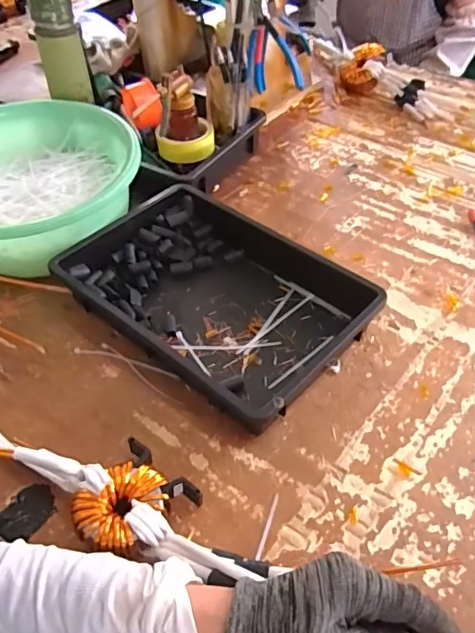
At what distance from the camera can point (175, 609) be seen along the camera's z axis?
0.294 meters

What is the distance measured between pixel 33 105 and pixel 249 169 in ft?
1.146

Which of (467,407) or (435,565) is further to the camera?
(467,407)

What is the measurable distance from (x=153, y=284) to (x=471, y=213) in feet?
1.672

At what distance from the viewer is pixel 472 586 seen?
0.426 metres

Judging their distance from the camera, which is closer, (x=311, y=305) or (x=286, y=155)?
(x=311, y=305)

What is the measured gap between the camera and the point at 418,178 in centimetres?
89.4

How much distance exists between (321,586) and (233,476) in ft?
0.816

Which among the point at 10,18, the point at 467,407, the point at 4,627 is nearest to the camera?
the point at 4,627

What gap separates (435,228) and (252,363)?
0.392m

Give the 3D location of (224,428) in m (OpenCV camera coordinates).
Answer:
(-0.014, 0.132, 0.564)

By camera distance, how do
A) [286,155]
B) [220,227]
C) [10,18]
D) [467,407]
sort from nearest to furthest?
[467,407] → [220,227] → [286,155] → [10,18]

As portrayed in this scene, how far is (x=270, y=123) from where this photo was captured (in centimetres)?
103.1

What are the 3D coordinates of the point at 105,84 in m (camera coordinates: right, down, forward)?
(-0.236, -0.408, 1.010)

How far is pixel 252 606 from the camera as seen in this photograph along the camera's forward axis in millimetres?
284

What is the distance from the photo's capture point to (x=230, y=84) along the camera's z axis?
0.886 m

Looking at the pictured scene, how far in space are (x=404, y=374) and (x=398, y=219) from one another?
317 mm

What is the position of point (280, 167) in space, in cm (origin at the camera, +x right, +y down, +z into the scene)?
(8.0, -24.9, 93.3)

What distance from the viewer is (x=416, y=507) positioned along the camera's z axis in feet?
1.589

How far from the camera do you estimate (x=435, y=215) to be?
822 millimetres

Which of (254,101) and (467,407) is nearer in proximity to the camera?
(467,407)

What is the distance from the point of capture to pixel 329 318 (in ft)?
2.207

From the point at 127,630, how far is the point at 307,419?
313mm
